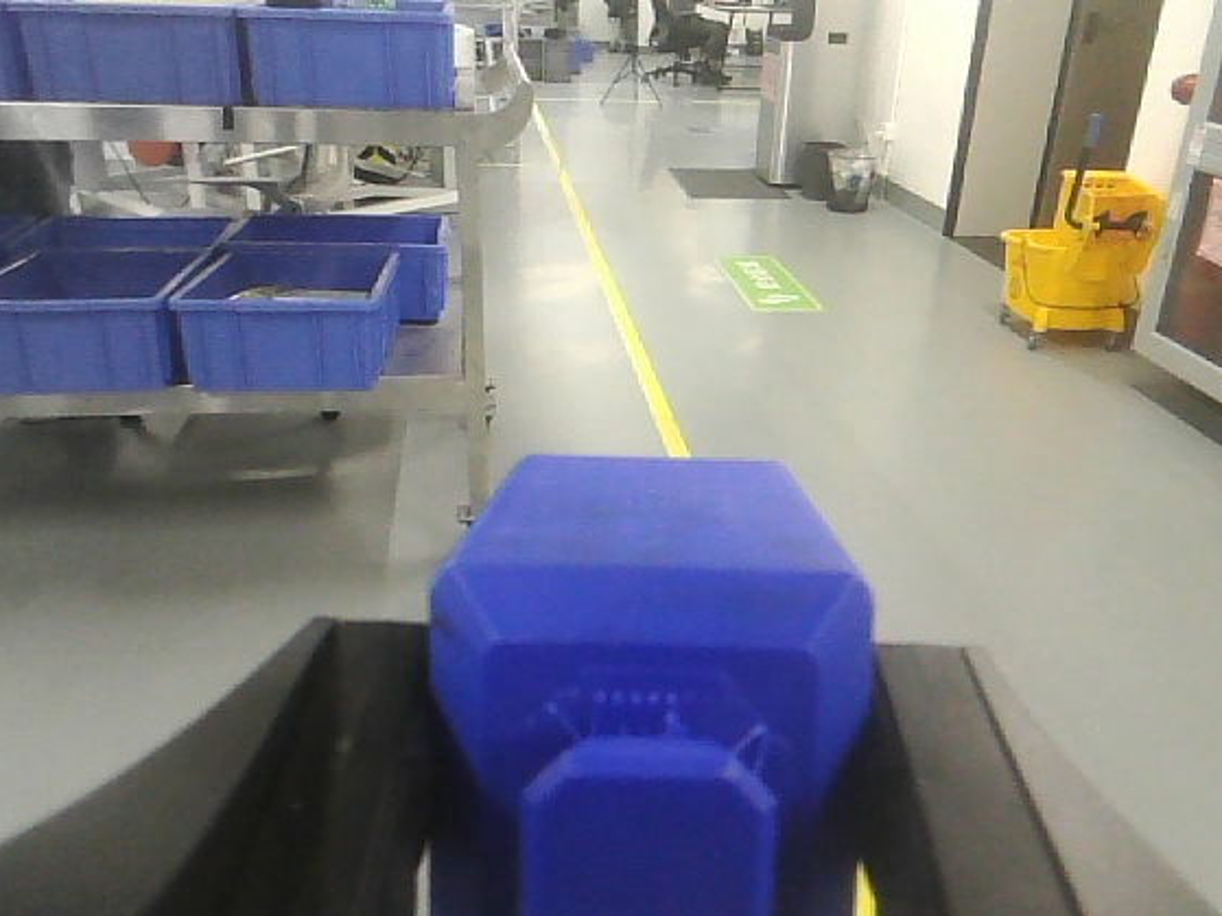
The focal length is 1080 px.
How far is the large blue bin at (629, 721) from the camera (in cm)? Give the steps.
Actual size ≈ 3.6 cm
Opposite edges: (446, 718), (859, 726)
Apparent size = sqrt((859 - 446)^2 + (726 - 718)^2) = 413 px
Distance = focal length * actual size / apparent size = 1080 * 3.6 / 413 = 9.4 cm
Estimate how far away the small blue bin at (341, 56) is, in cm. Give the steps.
Actual size ≈ 29.5 cm
Opposite edges: (250, 56), (451, 56)
Apparent size = 451 - 250 = 201 px
Distance = focal length * actual size / apparent size = 1080 * 29.5 / 201 = 158.5 cm
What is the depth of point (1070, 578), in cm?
222.4
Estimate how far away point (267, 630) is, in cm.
189.0
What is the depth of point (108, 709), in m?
1.67
